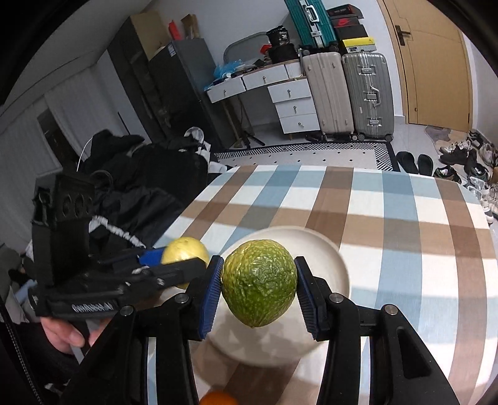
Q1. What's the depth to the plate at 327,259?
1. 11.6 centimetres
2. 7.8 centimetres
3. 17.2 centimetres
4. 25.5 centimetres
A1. 4. 25.5 centimetres

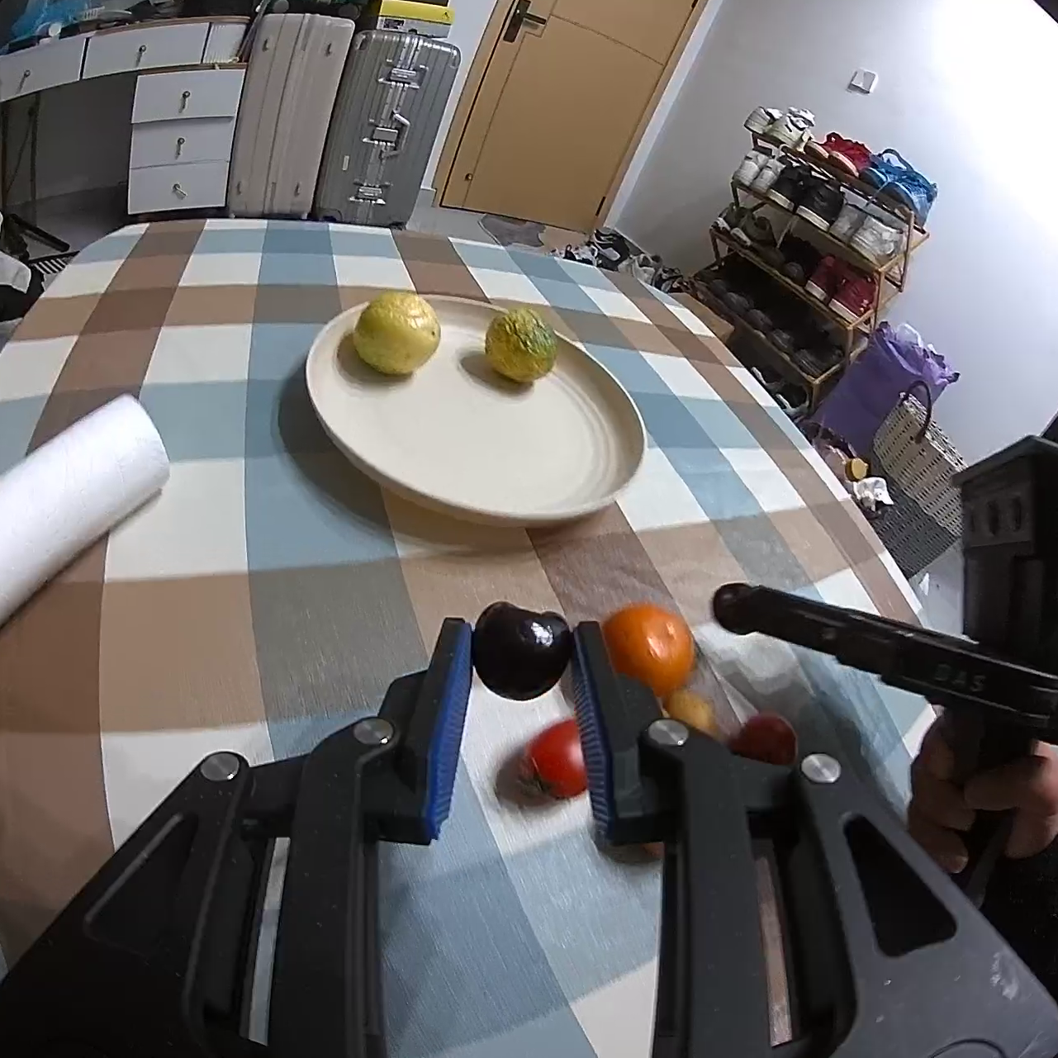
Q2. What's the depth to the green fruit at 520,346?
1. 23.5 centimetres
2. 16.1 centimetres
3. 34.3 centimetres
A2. 3. 34.3 centimetres

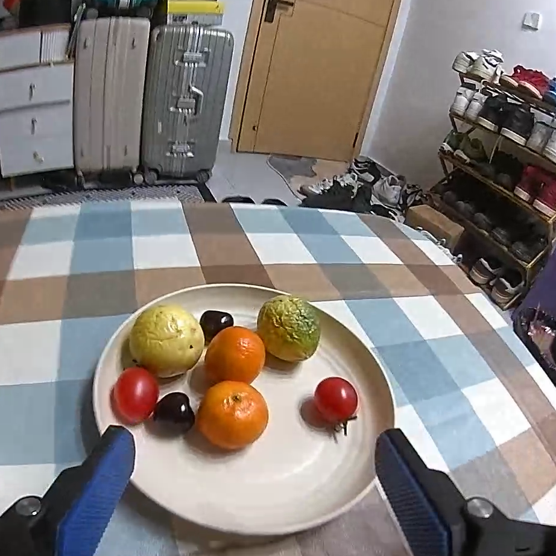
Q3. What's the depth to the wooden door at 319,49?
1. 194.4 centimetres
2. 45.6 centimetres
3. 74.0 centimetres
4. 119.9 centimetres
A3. 1. 194.4 centimetres

